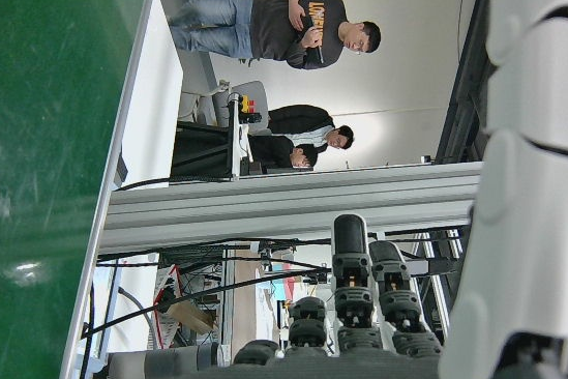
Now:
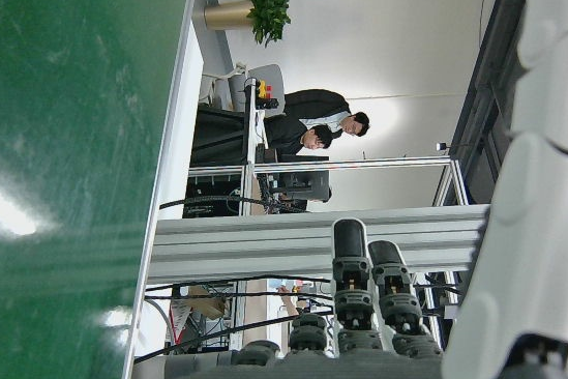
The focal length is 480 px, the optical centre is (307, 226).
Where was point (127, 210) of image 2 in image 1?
[83, 145]
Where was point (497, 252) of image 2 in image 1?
on the gripper
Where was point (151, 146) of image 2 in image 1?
[110, 97]
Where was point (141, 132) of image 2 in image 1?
[98, 78]
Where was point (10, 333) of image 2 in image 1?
out of view
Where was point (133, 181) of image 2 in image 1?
[90, 121]
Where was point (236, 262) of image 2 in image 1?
[202, 225]
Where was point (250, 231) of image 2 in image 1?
[216, 196]
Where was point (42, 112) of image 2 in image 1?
out of view
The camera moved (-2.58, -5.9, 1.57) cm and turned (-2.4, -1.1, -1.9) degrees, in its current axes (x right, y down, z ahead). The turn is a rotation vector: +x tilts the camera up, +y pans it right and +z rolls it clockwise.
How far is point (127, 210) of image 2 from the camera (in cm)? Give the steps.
Match in image 1: (83, 145)
Lens distortion: small
With the camera's turn undone = (83, 145) rotated by (2.4, 1.1, 1.9) degrees = (95, 118)
Disparity in y = 118 - 210 = -92 px
Pixels from centre = 118 - 226 = -108 px
Depth = (focal length × move down - pixels from centre × move ahead) / disparity = (480 × (-5.9) - (-108) × 1.57) / (-92) = (-2832 - (-169.56)) / (-92) = -2662.44 / (-92) = 28.9 cm
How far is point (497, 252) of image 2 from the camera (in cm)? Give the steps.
Match in image 1: it moves with the camera, so can't triangulate
Estimated depth ≈ 7.0 cm
